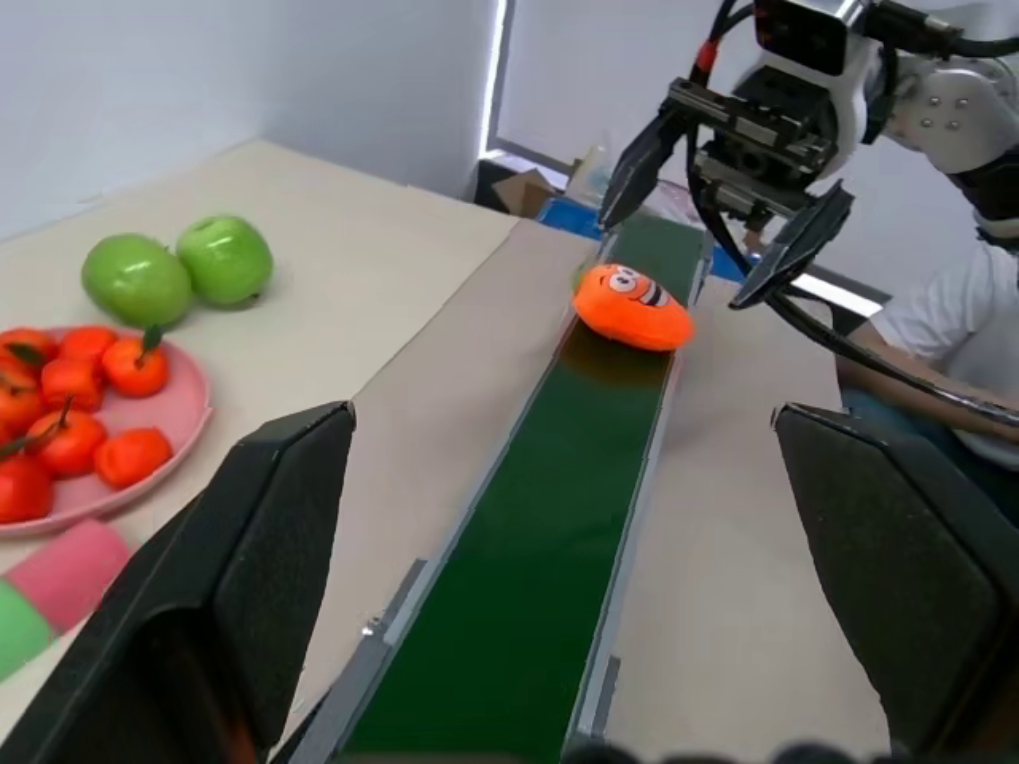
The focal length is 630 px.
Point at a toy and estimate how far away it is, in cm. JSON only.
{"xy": [636, 307], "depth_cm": 42.1}
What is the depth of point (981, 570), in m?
0.060
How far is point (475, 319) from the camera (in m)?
0.579
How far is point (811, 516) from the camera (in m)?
0.092
